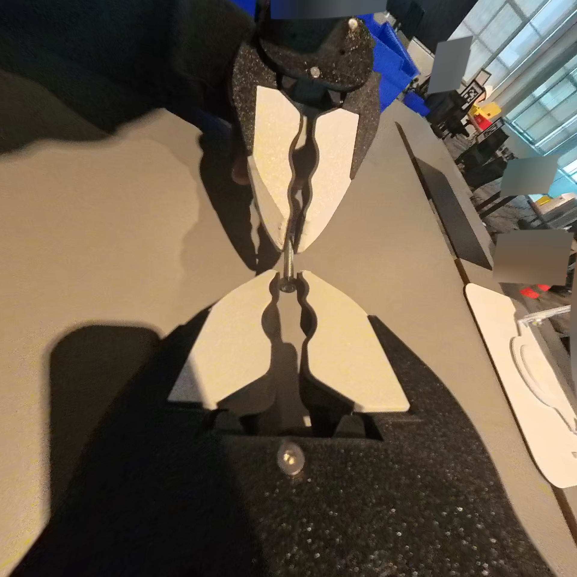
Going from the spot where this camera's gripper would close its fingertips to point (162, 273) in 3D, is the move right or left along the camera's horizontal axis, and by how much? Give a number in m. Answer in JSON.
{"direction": "left", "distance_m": 0.081}

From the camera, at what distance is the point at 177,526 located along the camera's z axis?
4.0 cm

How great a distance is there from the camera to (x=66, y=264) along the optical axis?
0.441 ft

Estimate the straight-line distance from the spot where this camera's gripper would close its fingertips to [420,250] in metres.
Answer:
0.259

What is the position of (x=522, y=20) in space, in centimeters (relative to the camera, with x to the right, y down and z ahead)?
(449.3, -515.2, 465.5)

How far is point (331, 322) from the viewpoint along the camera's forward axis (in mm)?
88

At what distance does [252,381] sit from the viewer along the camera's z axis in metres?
0.068

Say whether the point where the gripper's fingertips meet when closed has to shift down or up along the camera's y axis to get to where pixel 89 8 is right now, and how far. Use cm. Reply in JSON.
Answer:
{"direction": "up", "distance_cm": 18.1}

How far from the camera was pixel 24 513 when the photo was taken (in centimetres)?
9.1

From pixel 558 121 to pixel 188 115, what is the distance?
7840 mm

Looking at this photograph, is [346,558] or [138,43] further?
[138,43]

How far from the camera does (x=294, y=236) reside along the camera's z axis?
6.03 inches

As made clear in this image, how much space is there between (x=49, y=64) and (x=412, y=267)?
15.17 inches

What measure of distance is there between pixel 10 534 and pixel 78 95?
0.267 meters

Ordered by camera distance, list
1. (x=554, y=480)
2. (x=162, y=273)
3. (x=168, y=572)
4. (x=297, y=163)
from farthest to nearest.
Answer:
(x=554, y=480) → (x=297, y=163) → (x=162, y=273) → (x=168, y=572)

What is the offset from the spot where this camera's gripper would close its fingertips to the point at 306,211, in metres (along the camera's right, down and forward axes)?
(0.011, -0.035, -0.001)

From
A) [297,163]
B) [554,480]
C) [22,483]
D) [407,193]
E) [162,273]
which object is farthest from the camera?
[407,193]

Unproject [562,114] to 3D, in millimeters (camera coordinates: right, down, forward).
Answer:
(5421, -3441, 4791)

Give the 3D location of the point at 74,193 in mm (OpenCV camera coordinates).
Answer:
(-136, -60, 153)

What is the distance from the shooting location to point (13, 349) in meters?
0.110

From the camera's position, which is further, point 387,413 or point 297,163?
point 297,163

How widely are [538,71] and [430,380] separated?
8229 millimetres

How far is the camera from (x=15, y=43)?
0.598ft

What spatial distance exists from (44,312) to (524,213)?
6.670 metres

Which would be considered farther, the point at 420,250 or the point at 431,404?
the point at 420,250

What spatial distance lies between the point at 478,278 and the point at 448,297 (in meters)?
0.116

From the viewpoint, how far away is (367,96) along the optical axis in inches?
5.98
